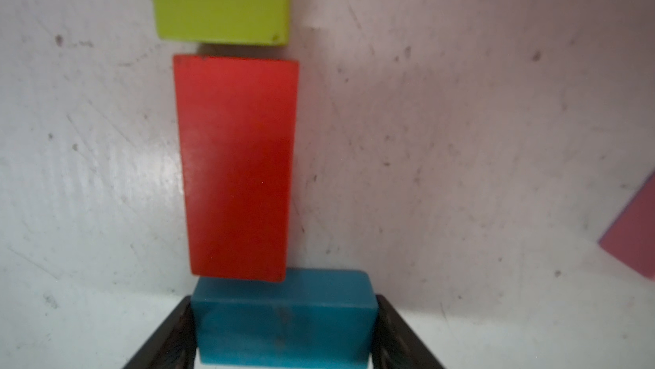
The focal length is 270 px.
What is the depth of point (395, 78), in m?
0.075
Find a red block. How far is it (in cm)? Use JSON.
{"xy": [235, 95], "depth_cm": 6.6}
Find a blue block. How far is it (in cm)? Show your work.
Location: (301, 322)
Edge pixels: (194, 315), (374, 321)
Span in pixels = √((374 − 194)² + (321 − 315)²) = 180 px
Actual span ≈ 5.9 cm
Depth = focal length × actual span ÷ span in pixels = 270 × 5.9 ÷ 180 = 8.8 cm
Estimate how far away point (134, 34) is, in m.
0.073
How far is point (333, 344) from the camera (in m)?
0.090
